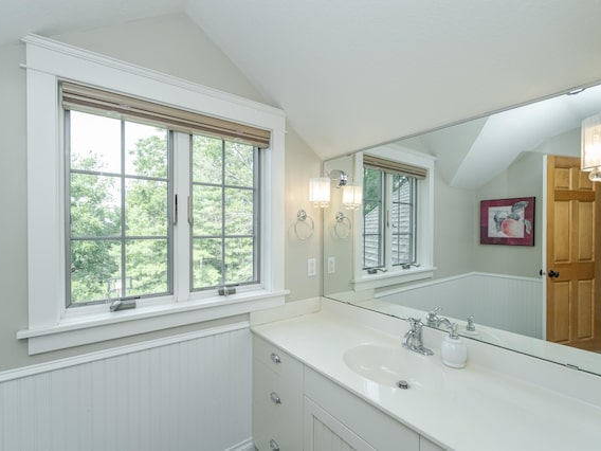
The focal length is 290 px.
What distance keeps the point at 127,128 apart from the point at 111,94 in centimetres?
17

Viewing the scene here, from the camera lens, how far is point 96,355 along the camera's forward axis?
53.1 inches

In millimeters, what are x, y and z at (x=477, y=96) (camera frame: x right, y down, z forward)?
(745, -539, 1200)

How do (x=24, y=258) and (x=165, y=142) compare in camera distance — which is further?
(x=165, y=142)

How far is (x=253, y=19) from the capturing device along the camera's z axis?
1395mm

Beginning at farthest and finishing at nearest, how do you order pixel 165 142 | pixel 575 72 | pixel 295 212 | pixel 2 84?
1. pixel 295 212
2. pixel 165 142
3. pixel 2 84
4. pixel 575 72

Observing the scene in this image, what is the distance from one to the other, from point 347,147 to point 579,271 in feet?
4.28

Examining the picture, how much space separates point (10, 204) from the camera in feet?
3.83

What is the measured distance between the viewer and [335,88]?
4.95 ft

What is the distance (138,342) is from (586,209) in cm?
202

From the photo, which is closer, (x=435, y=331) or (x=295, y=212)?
(x=435, y=331)

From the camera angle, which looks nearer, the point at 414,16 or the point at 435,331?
the point at 414,16

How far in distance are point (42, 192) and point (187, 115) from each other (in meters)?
0.73

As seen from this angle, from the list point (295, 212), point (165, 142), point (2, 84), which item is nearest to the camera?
point (2, 84)

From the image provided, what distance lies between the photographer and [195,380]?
1.61 meters

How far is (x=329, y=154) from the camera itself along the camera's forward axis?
2.03 meters

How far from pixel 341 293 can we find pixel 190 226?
3.55ft

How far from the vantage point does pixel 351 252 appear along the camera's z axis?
2.01m

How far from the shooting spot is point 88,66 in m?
1.29

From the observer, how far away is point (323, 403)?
1231 mm

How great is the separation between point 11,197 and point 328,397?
4.95ft

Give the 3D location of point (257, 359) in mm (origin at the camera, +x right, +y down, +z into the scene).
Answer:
(-254, 800, 1735)

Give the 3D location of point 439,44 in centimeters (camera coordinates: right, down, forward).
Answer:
(53, -69, 109)
